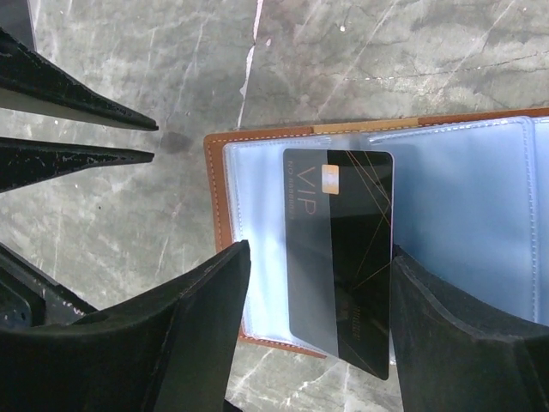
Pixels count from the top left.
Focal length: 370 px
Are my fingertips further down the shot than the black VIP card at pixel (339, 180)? yes
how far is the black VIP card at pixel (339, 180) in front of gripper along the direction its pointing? 1.5 cm
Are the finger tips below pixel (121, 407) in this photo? no
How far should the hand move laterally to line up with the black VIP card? 0.9 cm to the right
